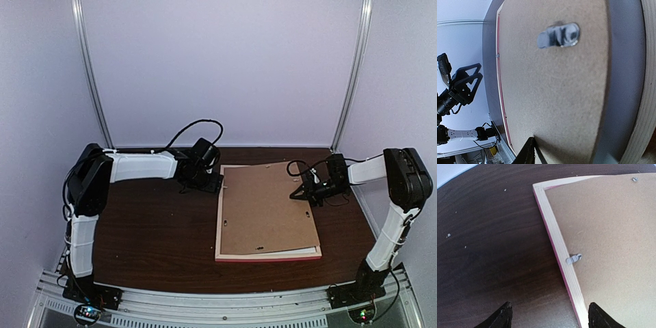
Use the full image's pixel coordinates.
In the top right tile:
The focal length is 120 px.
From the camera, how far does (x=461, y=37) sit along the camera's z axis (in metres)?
0.64

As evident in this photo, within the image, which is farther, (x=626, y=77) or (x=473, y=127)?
(x=473, y=127)

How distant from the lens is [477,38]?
2.337 ft

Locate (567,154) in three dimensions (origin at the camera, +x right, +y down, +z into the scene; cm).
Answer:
(1.2, 4.6, 6.3)

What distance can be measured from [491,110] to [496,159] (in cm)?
66.0

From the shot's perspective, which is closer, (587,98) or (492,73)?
(587,98)

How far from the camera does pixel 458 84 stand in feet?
0.73

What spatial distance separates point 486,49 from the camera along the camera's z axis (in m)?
0.53

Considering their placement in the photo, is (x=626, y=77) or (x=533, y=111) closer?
(x=626, y=77)

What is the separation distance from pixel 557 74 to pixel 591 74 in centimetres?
2.3

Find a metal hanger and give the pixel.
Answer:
[558,35]

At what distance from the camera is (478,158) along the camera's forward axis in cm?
112.9

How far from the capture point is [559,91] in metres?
0.07

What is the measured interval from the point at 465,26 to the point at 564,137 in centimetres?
96.6

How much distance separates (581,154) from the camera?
54mm

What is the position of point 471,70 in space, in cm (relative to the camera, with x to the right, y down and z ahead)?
(-25.5, -3.5, 32.6)

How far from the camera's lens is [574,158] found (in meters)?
0.06

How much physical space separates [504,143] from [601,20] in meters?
0.66
